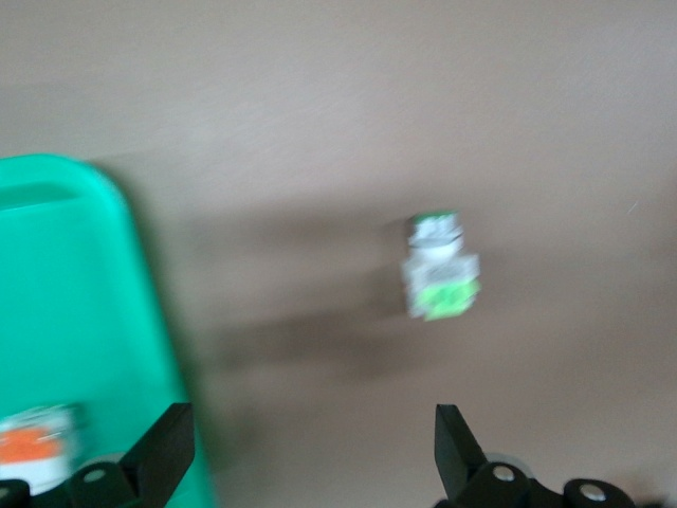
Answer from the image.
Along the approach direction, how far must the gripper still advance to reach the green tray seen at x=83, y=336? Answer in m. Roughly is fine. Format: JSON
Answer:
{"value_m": 0.09}
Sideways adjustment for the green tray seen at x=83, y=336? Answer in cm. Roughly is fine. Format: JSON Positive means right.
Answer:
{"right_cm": -15}
